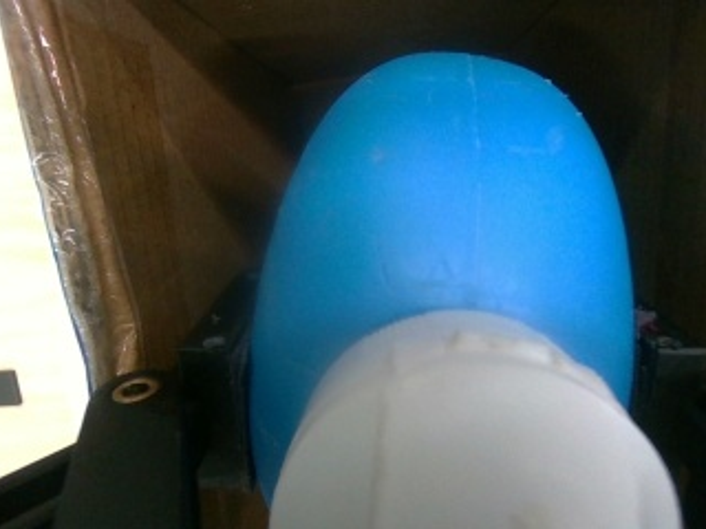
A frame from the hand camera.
The spot at (303, 294) — depth (cm)? A rough figure will do. Digits only.

7

What's the distance to the spot at (561, 142) from the camera position (cm)? A rough figure will do. Digits only.

7

Need depth of the spot at (54, 281) from the camera. Use cm. A rough figure will do. Digits only.

27

What is the true 3D distance from the spot at (561, 142) to the spot at (451, 184) (cm)? A rough figure will do. Digits only.

2

Find the depth of the spot at (451, 184). Use cm. A rough figure will do. Digits only.

7

depth of the spot at (318, 254)
Use cm. A rough figure will do. Digits only.

7

